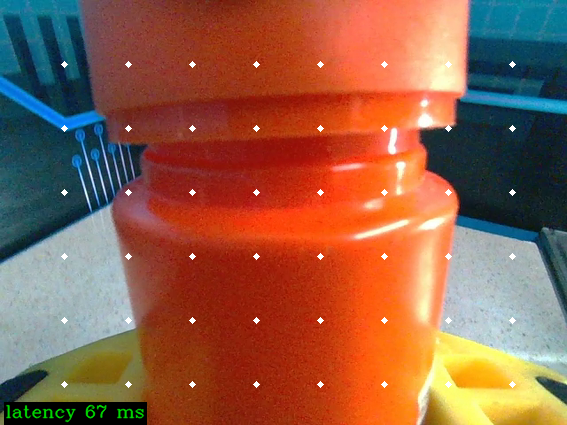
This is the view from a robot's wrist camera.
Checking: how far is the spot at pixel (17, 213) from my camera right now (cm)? 49.8cm.
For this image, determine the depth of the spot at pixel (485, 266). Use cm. 50.5cm.
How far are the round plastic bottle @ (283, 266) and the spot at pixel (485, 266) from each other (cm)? 55.6cm.
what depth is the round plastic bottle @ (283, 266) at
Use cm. 4.2cm.
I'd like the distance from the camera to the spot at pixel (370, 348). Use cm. 4.7cm.
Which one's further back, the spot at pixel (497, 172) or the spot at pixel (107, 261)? The spot at pixel (497, 172).
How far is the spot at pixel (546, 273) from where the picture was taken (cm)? 49.7cm.
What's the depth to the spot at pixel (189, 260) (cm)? 4.4cm.
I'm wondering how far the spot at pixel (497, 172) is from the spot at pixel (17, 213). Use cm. 76.8cm.
